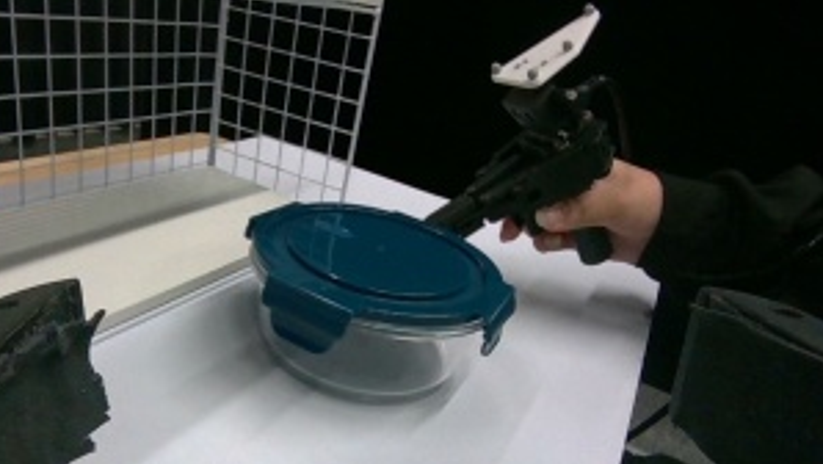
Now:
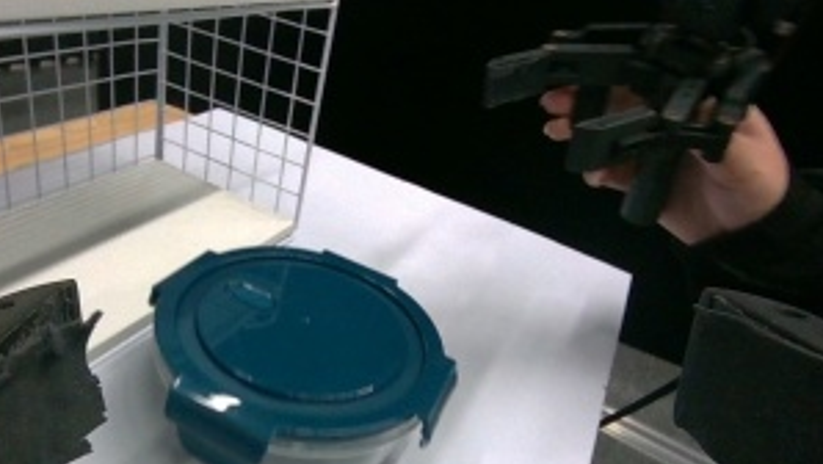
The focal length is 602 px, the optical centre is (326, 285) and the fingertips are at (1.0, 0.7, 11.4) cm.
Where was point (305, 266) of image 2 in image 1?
[376, 218]
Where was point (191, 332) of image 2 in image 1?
[284, 247]
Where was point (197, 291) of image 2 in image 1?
[282, 225]
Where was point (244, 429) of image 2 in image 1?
[332, 304]
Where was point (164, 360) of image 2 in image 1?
[261, 263]
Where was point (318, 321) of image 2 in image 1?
[391, 250]
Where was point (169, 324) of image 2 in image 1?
[265, 241]
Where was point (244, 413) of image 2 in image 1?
[331, 295]
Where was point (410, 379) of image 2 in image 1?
[473, 293]
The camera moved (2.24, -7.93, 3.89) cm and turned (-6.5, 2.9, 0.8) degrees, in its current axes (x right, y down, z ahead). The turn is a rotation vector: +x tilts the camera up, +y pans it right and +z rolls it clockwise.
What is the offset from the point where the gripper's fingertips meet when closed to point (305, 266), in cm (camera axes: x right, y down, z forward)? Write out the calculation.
In image 1: (376, 218)
Lens distortion: small
Corrected for the turn = (376, 218) rotated by (6.5, -2.9, -0.8) degrees = (345, 147)
Shift in y = 147 - 266 = -119 px
Pixels from centre = 147 - 285 = -138 px
Depth = (focal length * move down - pixels from centre * move ahead) / shift = (602 * (-7.93) - (-138) * 3.89) / (-119) = (-4773.86 - (-536.82)) / (-119) = -4237.04 / (-119) = 35.6 cm
Right of the camera = (x - centre x) * depth / focal length = (305 - 326) * 35.6 / 602 = -1.2 cm
Down from the camera = (y - centre y) * depth / focal length = (266 - 285) * 35.6 / 602 = -1.1 cm
From the fingertips = (right, down, depth) - fingertips = (-1.2, -1.1, 35.6) - (1.0, 0.7, 11.4) = (-2.2, -1.8, 24.2) cm
Would the fingertips close on that exact spot? no
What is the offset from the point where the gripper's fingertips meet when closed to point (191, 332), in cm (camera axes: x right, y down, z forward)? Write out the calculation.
In image 1: (284, 247)
Lens distortion: small
Corrected for the turn = (284, 247) rotated by (6.5, -2.9, -0.8) degrees = (251, 178)
Shift in y = 178 - 332 = -154 px
Pixels from centre = 178 - 285 = -107 px
Depth = (focal length * move down - pixels from centre * move ahead) / shift = (602 * (-7.93) - (-107) * 3.89) / (-154) = (-4773.86 - (-416.23)) / (-154) = -4357.63 / (-154) = 28.3 cm
Right of the camera = (x - centre x) * depth / focal length = (191 - 326) * 28.3 / 602 = -6.3 cm
Down from the camera = (y - centre y) * depth / focal length = (332 - 285) * 28.3 / 602 = 2.2 cm
From the fingertips = (right, down, depth) - fingertips = (-6.3, 2.2, 28.3) - (1.0, 0.7, 11.4) = (-7.3, 1.5, 16.9) cm
Would the fingertips close on that exact spot? no
